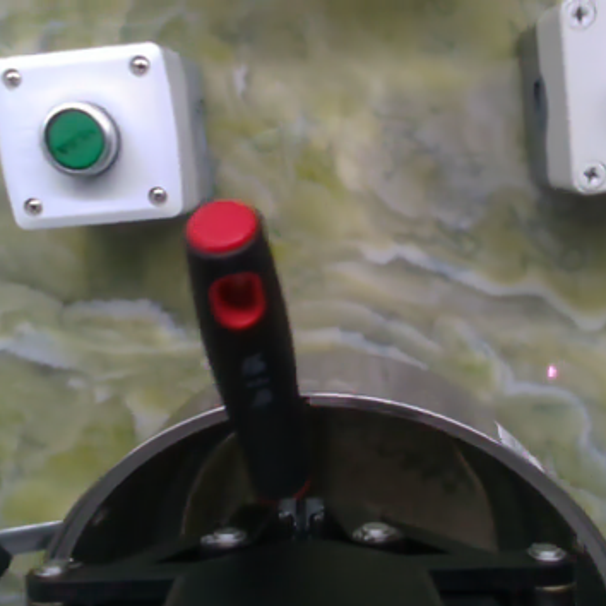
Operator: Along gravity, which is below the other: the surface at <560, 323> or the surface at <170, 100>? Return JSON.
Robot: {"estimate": "surface at <560, 323>"}
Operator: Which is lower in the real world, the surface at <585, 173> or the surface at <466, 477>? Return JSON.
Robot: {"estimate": "surface at <466, 477>"}
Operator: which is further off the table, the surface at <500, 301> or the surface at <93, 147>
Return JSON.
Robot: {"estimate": "surface at <93, 147>"}
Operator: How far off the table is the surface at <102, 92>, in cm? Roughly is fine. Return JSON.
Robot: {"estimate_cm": 7}
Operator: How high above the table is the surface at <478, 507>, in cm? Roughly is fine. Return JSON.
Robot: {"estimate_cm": 2}
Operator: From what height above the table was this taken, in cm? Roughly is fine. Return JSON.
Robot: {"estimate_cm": 39}
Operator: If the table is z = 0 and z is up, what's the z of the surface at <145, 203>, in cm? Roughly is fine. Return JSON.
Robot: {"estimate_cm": 7}
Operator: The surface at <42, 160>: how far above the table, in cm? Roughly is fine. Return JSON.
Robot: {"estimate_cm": 7}
